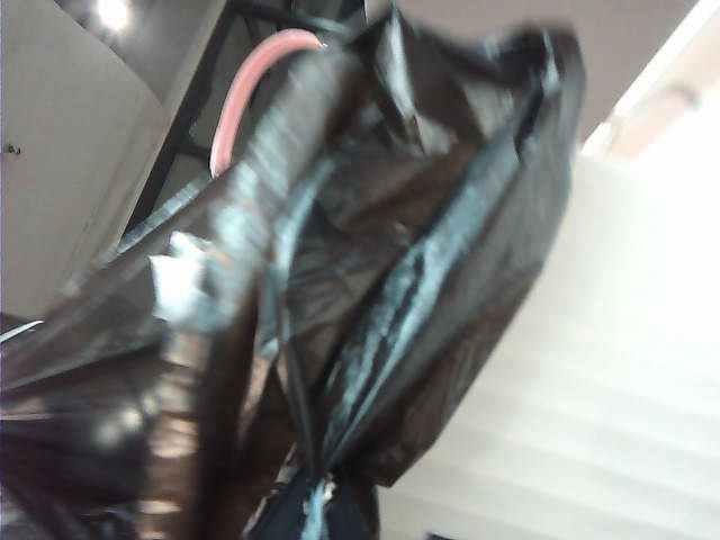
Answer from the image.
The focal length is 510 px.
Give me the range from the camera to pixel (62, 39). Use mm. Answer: 2320 mm.
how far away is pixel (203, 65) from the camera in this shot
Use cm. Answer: 340.1 cm.
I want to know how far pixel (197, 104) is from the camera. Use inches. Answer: 133.4 in.
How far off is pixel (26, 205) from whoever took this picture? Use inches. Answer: 90.8 in.
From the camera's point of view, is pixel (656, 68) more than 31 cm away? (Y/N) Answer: Y.
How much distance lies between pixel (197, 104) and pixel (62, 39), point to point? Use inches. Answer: 43.3 in.
